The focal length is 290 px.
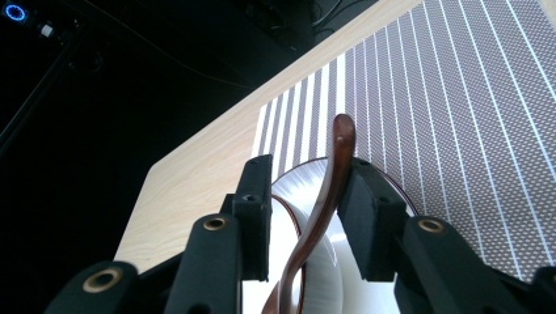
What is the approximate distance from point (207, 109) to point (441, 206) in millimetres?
1584

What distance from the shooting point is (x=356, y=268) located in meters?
0.194

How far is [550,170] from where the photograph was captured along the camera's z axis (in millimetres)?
147

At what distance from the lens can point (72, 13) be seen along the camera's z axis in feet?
3.795

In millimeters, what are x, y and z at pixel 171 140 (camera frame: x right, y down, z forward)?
(-546, -83, 1463)

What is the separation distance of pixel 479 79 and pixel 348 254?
152 mm

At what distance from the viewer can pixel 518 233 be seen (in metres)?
0.145

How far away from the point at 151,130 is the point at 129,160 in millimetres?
189

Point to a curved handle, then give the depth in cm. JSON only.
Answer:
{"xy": [325, 196], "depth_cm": 9.3}

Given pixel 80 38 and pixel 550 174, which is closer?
pixel 550 174

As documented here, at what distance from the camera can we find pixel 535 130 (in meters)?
0.159

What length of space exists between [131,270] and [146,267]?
0.506 meters

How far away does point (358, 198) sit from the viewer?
83 millimetres

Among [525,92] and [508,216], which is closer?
[508,216]

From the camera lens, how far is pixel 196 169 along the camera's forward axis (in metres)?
0.516

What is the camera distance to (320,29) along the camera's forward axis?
173.4 centimetres

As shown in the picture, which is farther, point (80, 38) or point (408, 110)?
point (80, 38)

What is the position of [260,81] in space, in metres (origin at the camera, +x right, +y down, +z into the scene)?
(-0.097, -0.424, 1.611)
